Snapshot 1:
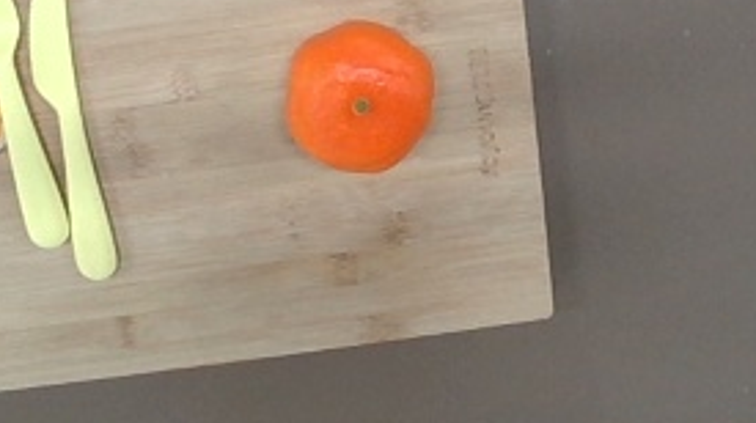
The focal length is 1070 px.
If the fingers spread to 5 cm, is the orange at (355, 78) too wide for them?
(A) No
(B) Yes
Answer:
B
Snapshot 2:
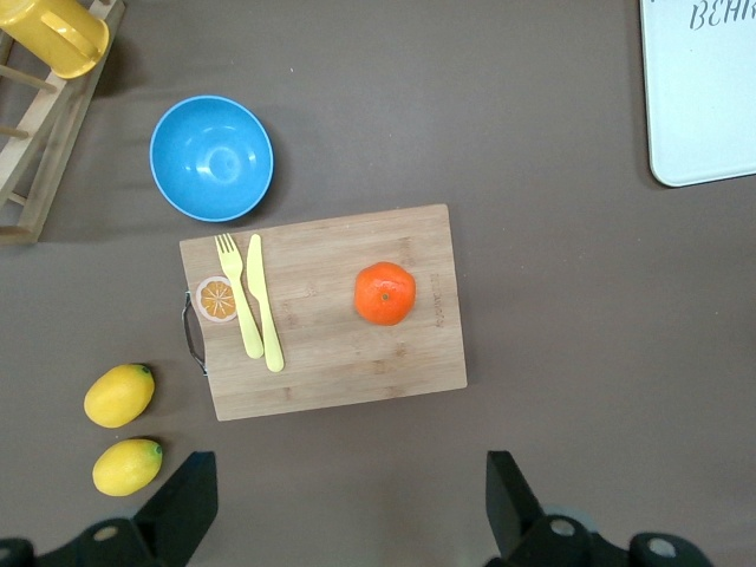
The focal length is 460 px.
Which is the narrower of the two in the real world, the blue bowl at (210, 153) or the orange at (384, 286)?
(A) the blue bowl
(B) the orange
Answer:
B
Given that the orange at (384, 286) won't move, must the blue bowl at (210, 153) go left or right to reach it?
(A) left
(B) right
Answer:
B
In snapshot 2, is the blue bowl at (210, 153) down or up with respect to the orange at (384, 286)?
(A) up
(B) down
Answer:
A
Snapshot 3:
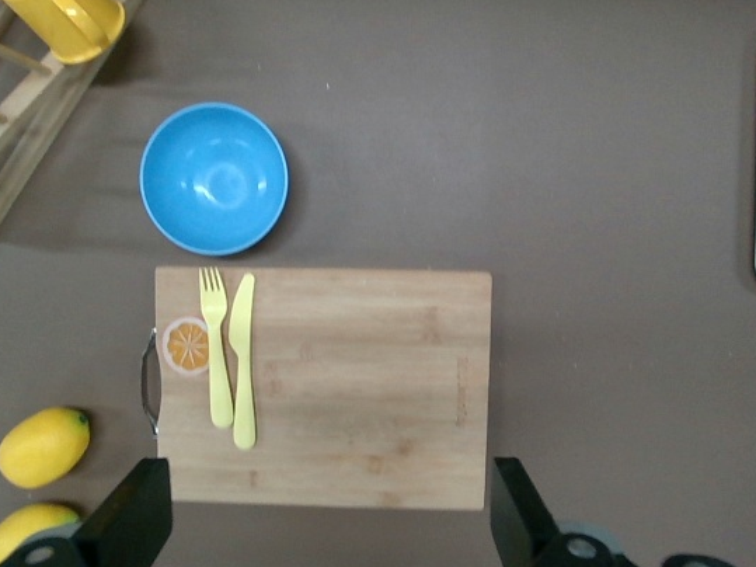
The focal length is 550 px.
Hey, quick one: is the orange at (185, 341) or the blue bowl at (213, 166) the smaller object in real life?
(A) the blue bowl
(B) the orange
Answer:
B
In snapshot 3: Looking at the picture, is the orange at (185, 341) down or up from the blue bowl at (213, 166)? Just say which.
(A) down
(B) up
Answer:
A
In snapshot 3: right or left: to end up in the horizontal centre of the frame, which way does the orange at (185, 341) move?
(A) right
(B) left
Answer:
A
